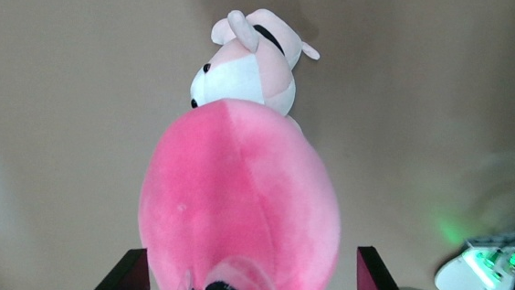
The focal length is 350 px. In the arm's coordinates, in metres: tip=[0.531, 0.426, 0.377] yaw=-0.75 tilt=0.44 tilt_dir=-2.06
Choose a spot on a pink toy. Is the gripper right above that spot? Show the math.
Pink toy: pixel (238, 216)
Spot straight below the gripper: (252, 252)
Error right in the image ≈ -0.006 m
Error up in the image ≈ 0.009 m
Image right, in the arm's axes = (cos(yaw), sin(yaw)) = (cos(-0.75), sin(-0.75)) = (0.732, -0.682)
Image up, in the arm's axes = (-sin(yaw), cos(yaw)) = (0.682, 0.732)
Move = error right × image right + error up × image up = -0.006 × (0.732, -0.682) + 0.009 × (0.682, 0.732) = (0.002, 0.011) m
New position = tip + move = (0.531, 0.426) + (0.002, 0.011) = (0.533, 0.437) m
Distance to move = √(0.002² + 0.011²) = 0.011 m
Lined up (within 0.02 m)? 0.011 < 0.02, so yes
